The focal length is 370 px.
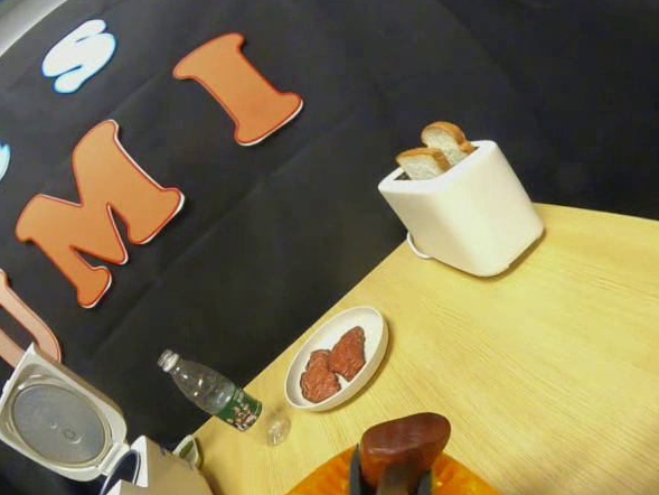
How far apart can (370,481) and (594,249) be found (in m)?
0.365

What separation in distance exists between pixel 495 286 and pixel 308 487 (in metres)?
0.374

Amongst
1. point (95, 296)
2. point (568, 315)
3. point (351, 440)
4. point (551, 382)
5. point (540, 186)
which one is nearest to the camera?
point (551, 382)

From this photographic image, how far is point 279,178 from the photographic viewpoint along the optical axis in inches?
28.38

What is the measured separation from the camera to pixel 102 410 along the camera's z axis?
43.8 cm

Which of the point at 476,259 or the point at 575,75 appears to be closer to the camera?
the point at 476,259

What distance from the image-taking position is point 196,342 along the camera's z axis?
29.06 inches

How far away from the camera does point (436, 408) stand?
30.7 cm

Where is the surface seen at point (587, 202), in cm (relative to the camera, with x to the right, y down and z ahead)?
(65.1, -15.6, 74.2)

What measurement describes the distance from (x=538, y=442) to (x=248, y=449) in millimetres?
451

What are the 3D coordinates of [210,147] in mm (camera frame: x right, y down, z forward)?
(-245, -234, 680)

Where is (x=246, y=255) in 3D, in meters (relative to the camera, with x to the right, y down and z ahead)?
(-0.173, 0.017, 0.735)

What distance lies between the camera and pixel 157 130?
25.51 inches

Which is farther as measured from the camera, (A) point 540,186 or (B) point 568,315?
(A) point 540,186

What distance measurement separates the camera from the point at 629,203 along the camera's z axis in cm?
61.7

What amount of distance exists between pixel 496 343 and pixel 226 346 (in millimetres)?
606

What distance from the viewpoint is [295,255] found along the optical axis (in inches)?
29.84

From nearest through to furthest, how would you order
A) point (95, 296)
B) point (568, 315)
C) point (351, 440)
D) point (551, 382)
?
point (551, 382) < point (568, 315) < point (351, 440) < point (95, 296)

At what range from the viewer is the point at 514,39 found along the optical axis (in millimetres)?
590

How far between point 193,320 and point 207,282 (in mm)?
103

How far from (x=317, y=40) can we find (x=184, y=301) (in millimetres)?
695

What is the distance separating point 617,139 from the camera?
21.60 inches
